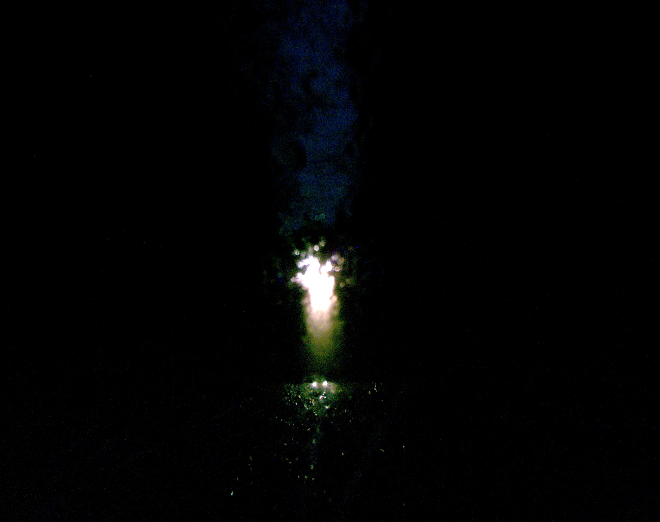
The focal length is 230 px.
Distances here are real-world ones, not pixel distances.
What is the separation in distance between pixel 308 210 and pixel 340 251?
57018 mm

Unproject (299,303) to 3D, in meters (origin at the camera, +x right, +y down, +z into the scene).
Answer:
(-1.31, 1.63, 9.59)

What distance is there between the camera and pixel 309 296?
1156 cm

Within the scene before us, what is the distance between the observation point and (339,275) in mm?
26311

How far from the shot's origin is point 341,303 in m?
9.13

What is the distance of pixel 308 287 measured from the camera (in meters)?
15.3

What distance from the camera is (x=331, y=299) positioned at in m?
10.3

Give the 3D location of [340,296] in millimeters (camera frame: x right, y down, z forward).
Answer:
(444, 1551, 10923)

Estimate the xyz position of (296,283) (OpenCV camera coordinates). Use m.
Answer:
(-2.71, 1.50, 17.77)

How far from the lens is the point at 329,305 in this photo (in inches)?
344

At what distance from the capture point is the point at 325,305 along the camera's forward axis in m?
8.73

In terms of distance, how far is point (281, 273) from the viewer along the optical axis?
16.8 m

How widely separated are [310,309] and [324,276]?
18565 millimetres

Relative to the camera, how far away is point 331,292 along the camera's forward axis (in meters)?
12.0
